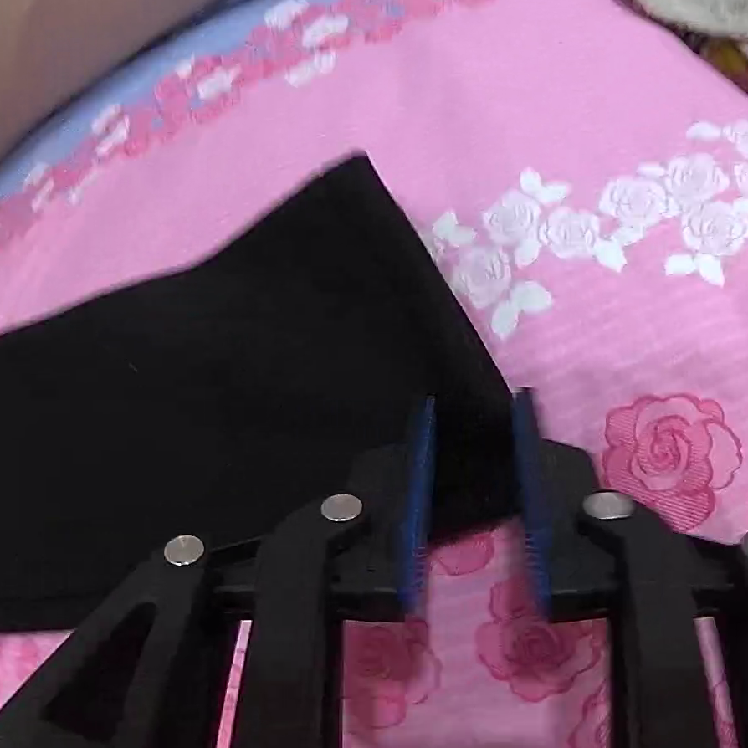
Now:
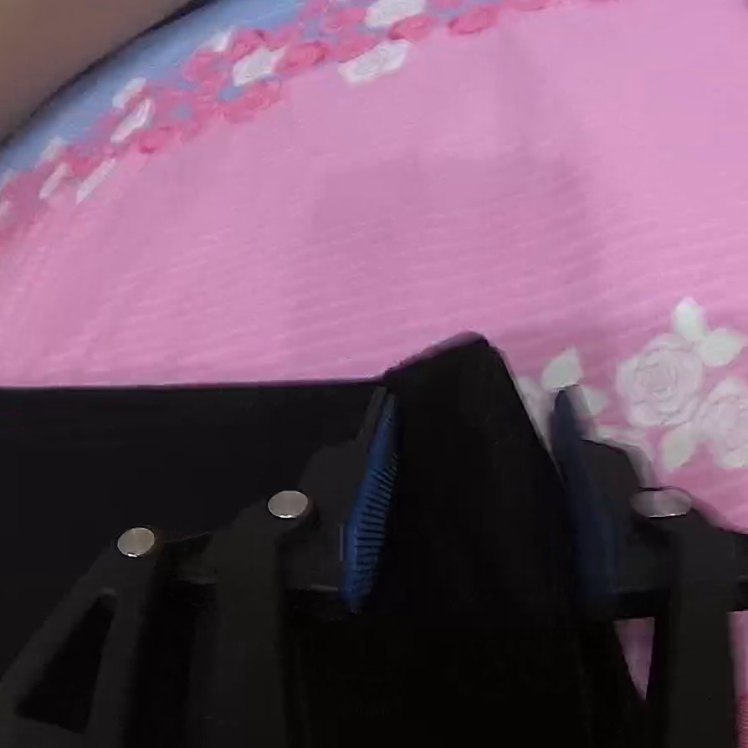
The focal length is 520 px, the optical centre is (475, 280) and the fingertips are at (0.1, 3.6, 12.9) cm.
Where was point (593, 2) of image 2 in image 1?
[475, 5]
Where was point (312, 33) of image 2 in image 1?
[260, 53]
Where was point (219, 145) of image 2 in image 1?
[190, 143]
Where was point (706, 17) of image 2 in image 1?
[563, 4]
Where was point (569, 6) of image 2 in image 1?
[457, 10]
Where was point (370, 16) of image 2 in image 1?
[305, 36]
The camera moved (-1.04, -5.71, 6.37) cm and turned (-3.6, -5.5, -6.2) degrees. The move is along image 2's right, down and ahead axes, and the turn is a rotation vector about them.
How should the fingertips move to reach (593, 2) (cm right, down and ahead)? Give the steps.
Match in image 1: (475, 5)
Lens distortion: too large to triangulate
Depth ≈ 23.3 cm
Right of the camera ≈ 6.0 cm
Down from the camera ≈ -14.3 cm
Offset = (right, down, depth) - fingertips = (6.0, -14.3, 23.3) - (0.1, 3.6, 12.9) = (5.9, -17.9, 10.4) cm
Would closing now pinch that exact spot? no
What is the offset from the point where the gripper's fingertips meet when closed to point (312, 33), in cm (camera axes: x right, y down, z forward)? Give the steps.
Match in image 1: (260, 53)
Lens distortion: too large to triangulate
Depth ≈ 27.7 cm
Right of the camera ≈ -9.9 cm
Down from the camera ≈ -15.0 cm
Offset = (right, down, depth) - fingertips = (-9.9, -15.0, 27.7) - (0.1, 3.6, 12.9) = (-10.0, -18.6, 14.8) cm
Would closing now pinch that exact spot? no
